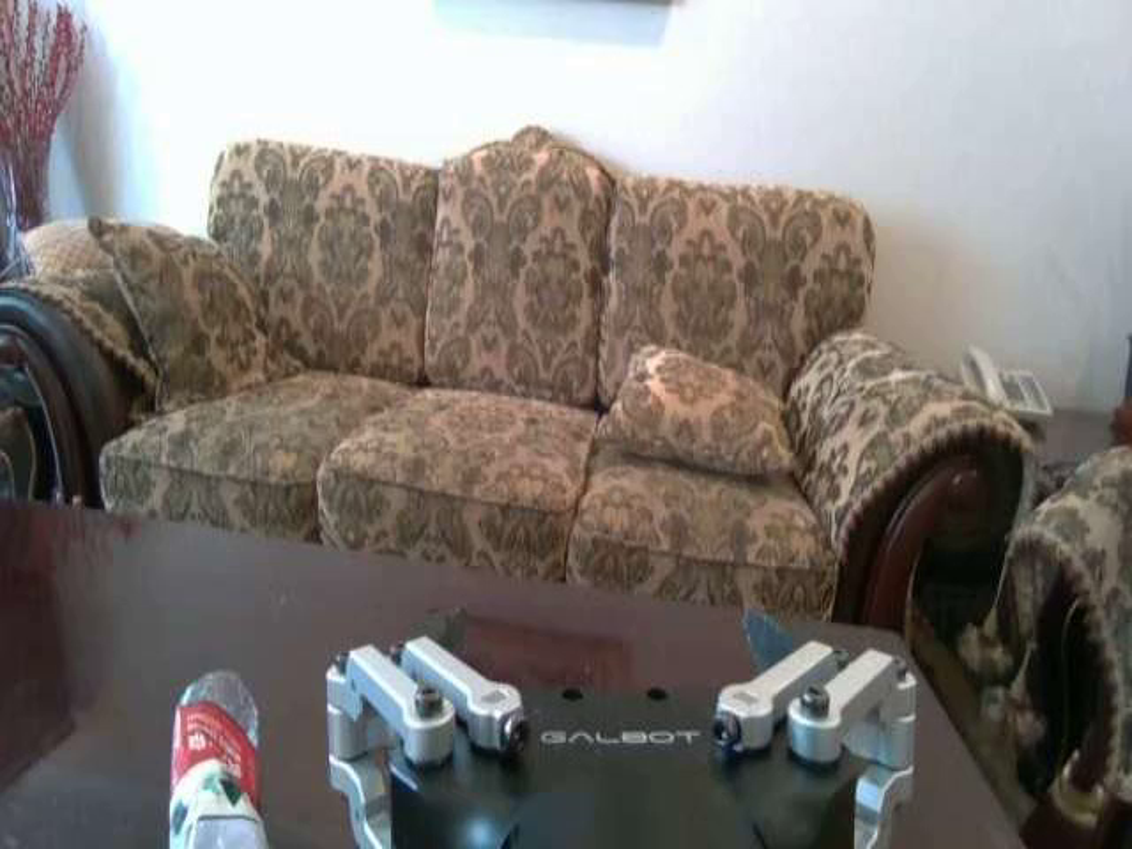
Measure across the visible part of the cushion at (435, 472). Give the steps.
Physical size ≈ 54.4 cm
Edges: (331, 455), (577, 496)
Size in pixels = √((577 - 331)² + (496 - 455)²) = 249 px
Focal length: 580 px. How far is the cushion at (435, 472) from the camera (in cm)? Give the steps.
Distance = focal length × physical size / size in pixels = 580 × 54.4 / 249 = 126.7 cm
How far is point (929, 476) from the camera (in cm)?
108.9
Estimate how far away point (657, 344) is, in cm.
167.6
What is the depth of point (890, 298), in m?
1.90
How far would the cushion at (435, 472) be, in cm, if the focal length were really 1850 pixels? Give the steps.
Distance = focal length × physical size / size in pixels = 1850 × 54.4 / 249 = 404.2 cm
